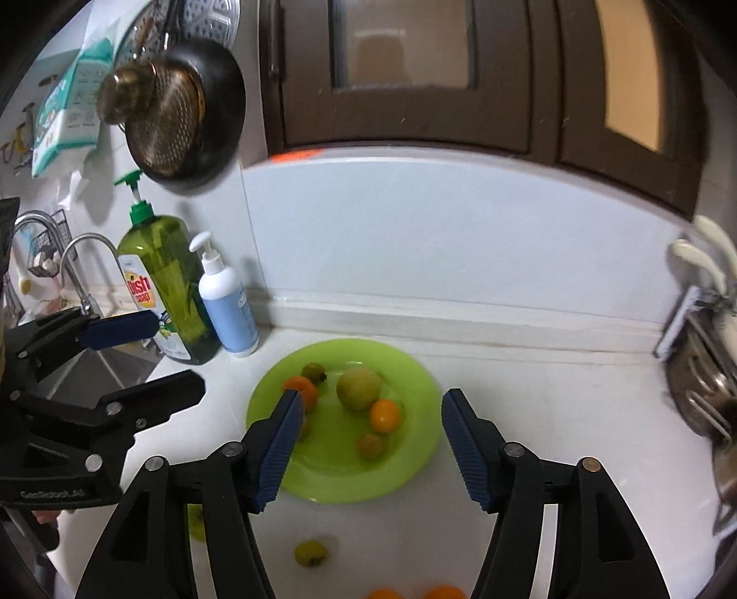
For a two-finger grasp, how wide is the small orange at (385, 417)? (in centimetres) 3.3 cm
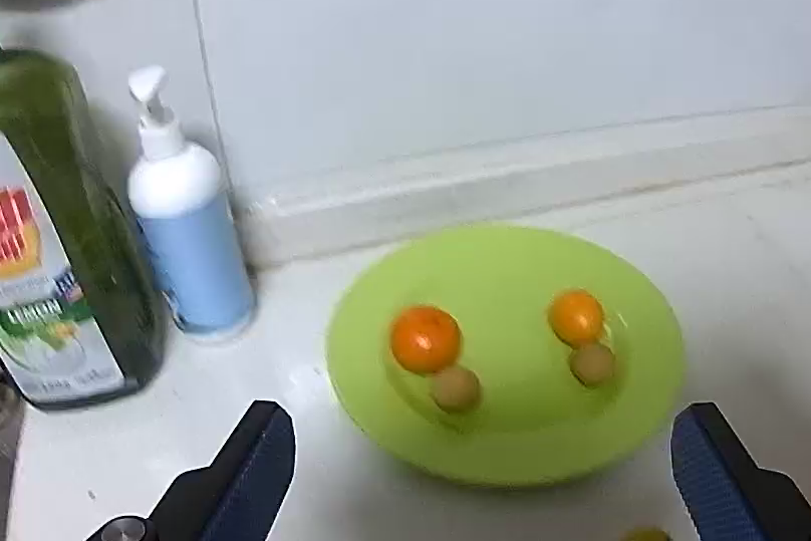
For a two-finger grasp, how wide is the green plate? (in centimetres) 21.8 cm
